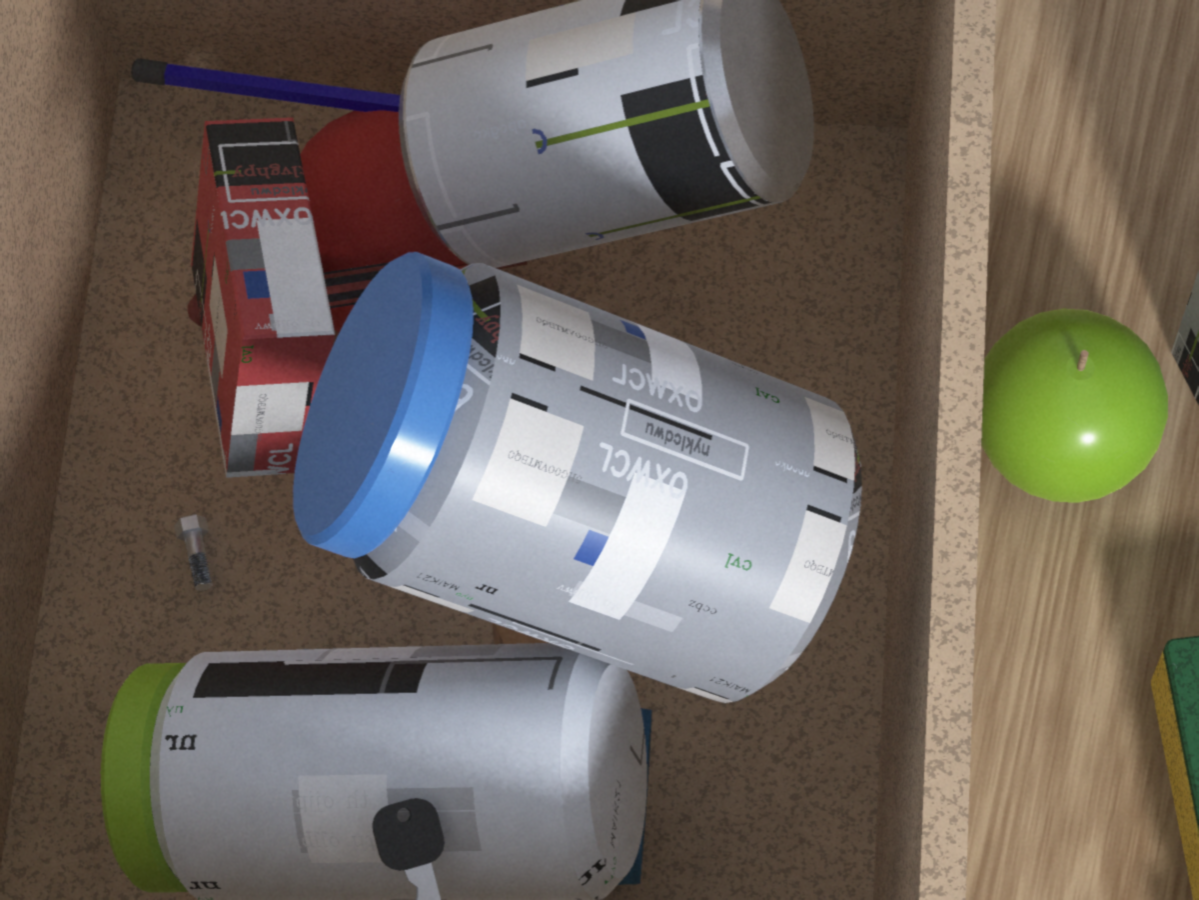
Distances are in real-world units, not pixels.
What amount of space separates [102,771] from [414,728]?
0.094 metres

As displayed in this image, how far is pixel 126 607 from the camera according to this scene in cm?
114.2

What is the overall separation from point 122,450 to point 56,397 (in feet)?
0.105

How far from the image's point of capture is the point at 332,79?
121.2 cm

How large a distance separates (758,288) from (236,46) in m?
0.198

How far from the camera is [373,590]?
114.4 cm

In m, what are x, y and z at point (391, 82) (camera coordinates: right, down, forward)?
(-0.072, -0.128, 1.211)

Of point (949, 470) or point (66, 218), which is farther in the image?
point (66, 218)

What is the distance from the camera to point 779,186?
1043mm

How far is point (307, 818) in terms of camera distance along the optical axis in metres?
0.962

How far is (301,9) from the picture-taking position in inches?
46.08

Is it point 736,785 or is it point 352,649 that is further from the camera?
point 736,785

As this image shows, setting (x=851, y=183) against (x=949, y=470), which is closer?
(x=949, y=470)

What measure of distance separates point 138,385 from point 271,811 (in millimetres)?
251

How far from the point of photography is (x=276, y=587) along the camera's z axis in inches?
45.05

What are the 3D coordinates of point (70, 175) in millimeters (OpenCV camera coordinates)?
(-174, -90, 1144)

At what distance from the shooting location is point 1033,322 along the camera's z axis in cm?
113.1
